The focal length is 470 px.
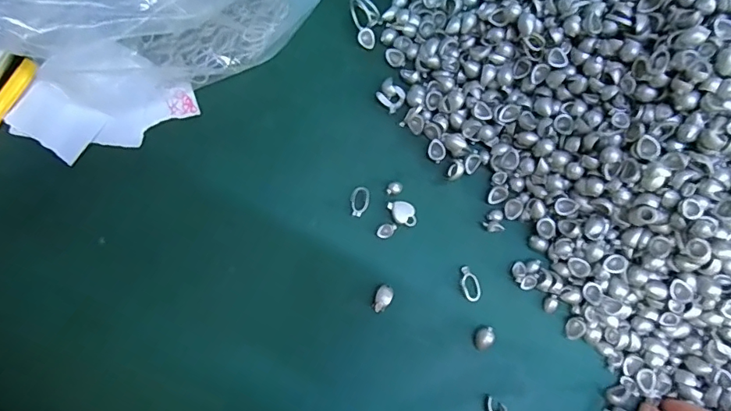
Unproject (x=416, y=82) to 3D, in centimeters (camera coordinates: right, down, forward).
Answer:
(3.2, -7.6, 28.8)

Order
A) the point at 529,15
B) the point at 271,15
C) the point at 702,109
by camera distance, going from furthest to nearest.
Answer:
the point at 271,15
the point at 529,15
the point at 702,109

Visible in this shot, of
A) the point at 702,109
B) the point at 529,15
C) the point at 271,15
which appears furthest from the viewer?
the point at 271,15

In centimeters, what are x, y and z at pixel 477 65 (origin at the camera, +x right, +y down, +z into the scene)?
(6.6, -8.3, 27.8)

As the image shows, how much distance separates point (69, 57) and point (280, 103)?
0.113 meters

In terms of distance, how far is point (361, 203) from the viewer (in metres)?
0.275

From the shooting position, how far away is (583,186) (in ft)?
0.855

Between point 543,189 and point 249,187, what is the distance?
173 millimetres

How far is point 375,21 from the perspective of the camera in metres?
0.293

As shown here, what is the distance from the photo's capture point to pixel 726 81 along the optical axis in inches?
8.86

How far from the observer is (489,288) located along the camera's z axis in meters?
0.268

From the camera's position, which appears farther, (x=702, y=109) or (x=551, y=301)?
(x=551, y=301)

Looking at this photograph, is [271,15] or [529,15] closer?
[529,15]

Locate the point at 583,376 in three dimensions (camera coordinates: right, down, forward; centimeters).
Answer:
(12.2, 9.6, 26.4)

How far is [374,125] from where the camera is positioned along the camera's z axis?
0.285m

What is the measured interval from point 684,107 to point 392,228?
16.1 cm

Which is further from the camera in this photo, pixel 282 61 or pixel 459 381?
pixel 282 61

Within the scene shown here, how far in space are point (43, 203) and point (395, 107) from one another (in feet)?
0.690

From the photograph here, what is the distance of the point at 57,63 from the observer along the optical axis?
0.241 m

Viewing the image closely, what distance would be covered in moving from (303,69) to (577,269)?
0.200 metres

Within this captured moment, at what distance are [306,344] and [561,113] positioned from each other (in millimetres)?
192

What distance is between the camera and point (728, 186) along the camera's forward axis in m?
0.235

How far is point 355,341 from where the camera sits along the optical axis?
0.264 m
